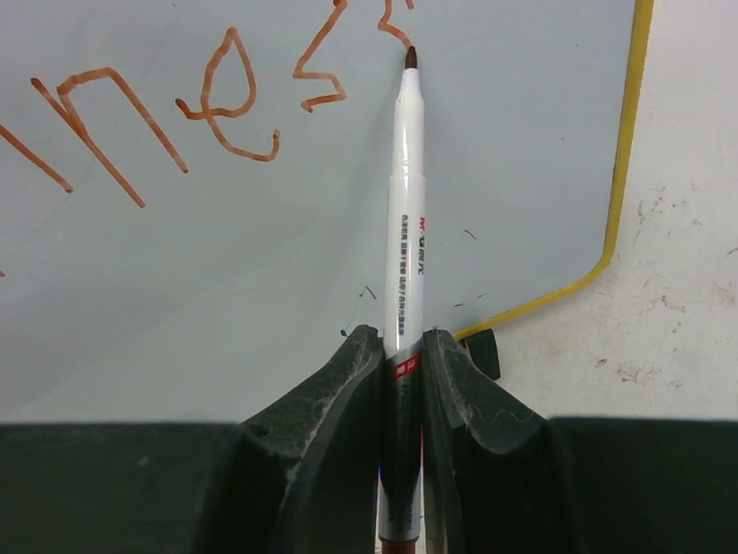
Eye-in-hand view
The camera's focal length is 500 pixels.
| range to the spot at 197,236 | 15 cm |
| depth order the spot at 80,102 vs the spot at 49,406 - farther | The spot at 49,406 |
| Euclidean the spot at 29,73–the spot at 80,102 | 1 cm |
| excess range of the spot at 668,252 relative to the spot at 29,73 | 15 cm |
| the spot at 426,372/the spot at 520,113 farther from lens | The spot at 520,113 |
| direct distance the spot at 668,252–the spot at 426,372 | 21 cm |
